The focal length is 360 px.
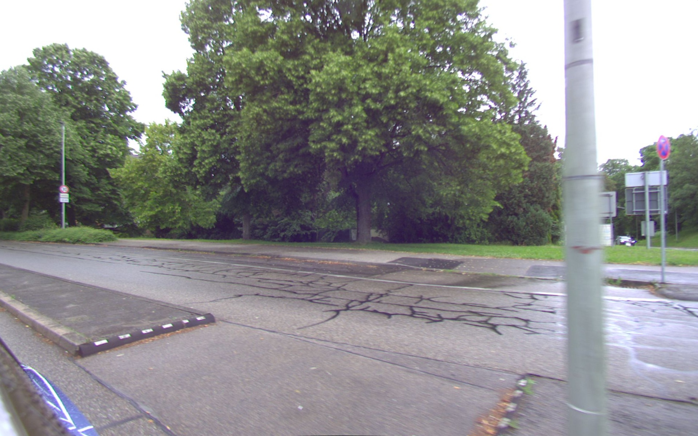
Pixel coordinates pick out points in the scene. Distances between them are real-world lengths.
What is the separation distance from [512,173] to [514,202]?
1189 cm

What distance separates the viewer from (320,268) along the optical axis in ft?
40.4

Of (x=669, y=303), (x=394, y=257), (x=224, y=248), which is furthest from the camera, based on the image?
(x=224, y=248)

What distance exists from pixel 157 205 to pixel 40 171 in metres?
9.38

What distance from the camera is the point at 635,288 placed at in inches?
328

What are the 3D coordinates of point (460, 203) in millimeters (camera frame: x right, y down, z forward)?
(6467, -735, 20141)

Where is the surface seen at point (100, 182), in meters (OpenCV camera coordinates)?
(-24.17, -3.30, 36.09)

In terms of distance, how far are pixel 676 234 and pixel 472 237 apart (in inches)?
2373

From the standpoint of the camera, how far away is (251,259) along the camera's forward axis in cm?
1576

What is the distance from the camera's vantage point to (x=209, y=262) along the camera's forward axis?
13824 millimetres

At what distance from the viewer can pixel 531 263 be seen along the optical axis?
12238mm

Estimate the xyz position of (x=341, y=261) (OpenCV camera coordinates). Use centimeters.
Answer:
(-9, 167, 1394)

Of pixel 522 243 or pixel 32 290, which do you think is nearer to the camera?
pixel 32 290

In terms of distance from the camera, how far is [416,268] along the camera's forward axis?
12.3 metres

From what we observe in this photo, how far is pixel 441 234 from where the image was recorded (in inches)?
1066

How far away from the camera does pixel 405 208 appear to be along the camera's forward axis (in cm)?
2821

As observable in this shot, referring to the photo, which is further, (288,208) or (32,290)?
(288,208)

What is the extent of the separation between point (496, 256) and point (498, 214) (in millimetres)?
12347

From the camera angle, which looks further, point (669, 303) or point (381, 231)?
point (381, 231)

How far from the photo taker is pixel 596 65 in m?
1.80

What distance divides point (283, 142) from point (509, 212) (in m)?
15.8

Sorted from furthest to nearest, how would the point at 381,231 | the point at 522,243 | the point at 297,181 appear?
the point at 381,231
the point at 522,243
the point at 297,181

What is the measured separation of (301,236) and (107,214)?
2098 centimetres
